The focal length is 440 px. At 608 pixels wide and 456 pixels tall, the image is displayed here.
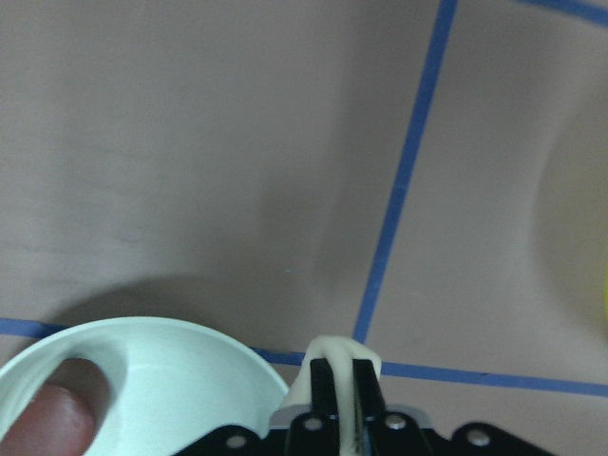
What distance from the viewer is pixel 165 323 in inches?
9.43

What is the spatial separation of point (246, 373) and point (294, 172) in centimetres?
12.6

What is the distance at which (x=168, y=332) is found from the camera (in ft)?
0.82

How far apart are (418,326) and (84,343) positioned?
0.691 feet

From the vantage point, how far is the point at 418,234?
28.4cm

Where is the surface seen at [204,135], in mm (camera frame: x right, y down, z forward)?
(-58, -51, 246)

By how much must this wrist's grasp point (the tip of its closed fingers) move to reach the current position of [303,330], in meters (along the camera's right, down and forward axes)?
(-0.015, 0.009, 0.126)

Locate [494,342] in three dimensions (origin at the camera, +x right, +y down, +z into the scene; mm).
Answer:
(134, 83, 316)

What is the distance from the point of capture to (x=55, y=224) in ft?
0.80

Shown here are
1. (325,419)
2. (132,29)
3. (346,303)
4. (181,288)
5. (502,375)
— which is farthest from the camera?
(502,375)

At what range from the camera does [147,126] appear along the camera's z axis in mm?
239

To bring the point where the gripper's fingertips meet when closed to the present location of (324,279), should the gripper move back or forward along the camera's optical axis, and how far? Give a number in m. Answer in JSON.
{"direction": "forward", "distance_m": 0.120}

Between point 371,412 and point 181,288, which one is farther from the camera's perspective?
point 181,288

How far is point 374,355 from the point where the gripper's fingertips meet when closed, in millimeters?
17

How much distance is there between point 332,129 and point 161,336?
15.7 centimetres

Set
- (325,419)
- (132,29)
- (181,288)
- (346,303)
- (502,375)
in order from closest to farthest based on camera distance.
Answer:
(325,419), (132,29), (181,288), (346,303), (502,375)

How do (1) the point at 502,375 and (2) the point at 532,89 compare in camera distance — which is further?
(1) the point at 502,375

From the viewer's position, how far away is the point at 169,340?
26.0 cm

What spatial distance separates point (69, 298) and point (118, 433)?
0.09 metres

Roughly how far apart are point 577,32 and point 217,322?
28.6 centimetres

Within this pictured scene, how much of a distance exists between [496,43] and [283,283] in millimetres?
194

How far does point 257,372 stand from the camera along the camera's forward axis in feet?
0.87

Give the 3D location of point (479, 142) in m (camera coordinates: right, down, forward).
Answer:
(0.107, -0.053, 0.276)

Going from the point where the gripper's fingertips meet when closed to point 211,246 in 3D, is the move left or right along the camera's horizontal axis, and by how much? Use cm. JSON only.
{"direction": "left", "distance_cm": 7.0}

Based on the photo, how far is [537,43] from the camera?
0.873 feet

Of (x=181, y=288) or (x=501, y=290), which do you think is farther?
(x=501, y=290)

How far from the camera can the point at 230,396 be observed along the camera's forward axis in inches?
11.05
